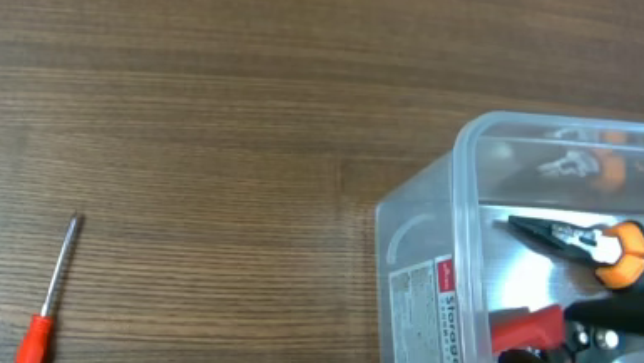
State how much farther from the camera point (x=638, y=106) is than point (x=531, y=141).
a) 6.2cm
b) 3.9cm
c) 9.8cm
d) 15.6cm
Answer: d) 15.6cm
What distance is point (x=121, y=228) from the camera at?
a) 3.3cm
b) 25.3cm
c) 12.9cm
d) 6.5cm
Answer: b) 25.3cm
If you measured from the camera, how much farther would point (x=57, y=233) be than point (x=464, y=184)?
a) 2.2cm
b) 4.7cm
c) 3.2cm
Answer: c) 3.2cm
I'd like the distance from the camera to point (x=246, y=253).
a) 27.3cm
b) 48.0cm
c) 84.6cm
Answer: a) 27.3cm
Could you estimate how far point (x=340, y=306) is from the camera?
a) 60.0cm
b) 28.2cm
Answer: b) 28.2cm
